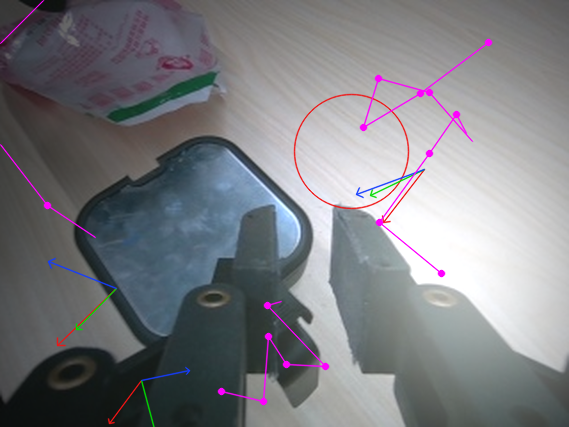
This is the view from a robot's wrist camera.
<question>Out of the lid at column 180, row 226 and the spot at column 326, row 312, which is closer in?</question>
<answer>The lid at column 180, row 226.</answer>
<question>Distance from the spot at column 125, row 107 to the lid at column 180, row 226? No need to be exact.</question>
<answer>11 centimeters.</answer>
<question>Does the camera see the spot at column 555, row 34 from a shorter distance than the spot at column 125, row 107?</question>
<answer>No.</answer>
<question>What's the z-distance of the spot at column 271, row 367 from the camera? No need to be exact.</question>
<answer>7 centimeters.</answer>
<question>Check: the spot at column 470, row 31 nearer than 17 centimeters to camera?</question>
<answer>No.</answer>
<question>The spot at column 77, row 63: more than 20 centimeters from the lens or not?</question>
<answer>Yes.</answer>
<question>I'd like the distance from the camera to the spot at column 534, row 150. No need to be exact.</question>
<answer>28 centimeters.</answer>
